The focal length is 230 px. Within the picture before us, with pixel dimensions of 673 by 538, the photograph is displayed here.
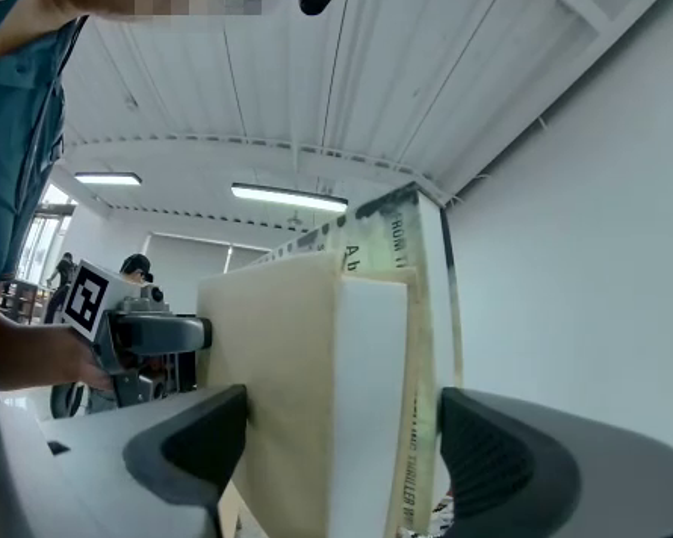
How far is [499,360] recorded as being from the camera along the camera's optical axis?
4.016 feet

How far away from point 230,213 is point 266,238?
704 millimetres

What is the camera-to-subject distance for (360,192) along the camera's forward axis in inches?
98.92

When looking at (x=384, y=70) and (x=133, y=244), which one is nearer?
(x=384, y=70)

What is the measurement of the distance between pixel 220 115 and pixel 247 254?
8.163 feet

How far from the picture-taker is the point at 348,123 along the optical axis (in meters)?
1.64

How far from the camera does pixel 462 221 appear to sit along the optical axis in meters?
1.95

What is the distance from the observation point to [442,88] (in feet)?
3.95

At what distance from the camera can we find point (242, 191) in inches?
81.65

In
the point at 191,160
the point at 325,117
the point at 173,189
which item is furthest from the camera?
the point at 173,189

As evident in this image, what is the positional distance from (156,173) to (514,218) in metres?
3.78

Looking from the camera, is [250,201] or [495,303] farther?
[250,201]

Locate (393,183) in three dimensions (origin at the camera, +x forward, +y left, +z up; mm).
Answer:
(2031, -527, 798)

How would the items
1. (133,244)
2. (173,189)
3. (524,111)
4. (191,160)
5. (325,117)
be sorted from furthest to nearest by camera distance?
(133,244) > (173,189) > (191,160) > (325,117) > (524,111)

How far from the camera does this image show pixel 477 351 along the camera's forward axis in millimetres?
1456

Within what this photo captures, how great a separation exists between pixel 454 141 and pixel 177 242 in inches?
172.83

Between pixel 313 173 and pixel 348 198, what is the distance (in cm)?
73.8

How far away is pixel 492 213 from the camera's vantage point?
154.9 cm

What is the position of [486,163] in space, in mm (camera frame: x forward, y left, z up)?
(1490, -1137, 824)

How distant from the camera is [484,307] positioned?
148.3cm

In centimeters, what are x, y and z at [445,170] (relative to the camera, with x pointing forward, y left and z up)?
(192.0, -99.9, 93.1)

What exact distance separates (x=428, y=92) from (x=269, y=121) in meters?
1.23

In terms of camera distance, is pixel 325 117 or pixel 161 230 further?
pixel 161 230
